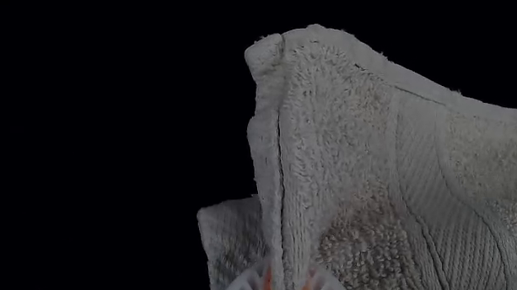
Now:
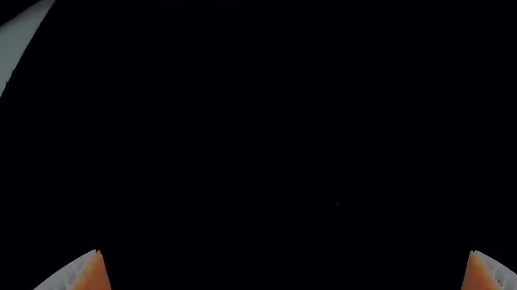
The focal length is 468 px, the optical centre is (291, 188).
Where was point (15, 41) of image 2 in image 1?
out of view
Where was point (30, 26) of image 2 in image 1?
out of view
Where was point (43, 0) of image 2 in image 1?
out of view
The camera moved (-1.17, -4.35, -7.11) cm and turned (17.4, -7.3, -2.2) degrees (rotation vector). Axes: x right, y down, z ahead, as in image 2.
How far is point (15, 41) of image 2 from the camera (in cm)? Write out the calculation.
Same point in image 1: out of view, so can't triangulate
Depth by eye ≈ 52.8 cm
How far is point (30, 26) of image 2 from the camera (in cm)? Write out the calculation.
Same point in image 1: out of view, so can't triangulate
Depth by eye ≈ 55.5 cm
